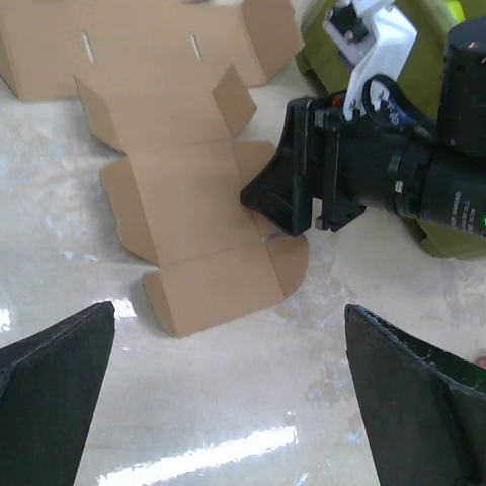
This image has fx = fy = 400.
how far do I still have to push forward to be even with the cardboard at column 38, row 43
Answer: Depth-wise, along the approach, the cardboard at column 38, row 43 lies in front of the fingers by 270 millimeters.
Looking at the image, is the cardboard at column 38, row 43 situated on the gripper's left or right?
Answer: The cardboard at column 38, row 43 is positioned to the gripper's left.
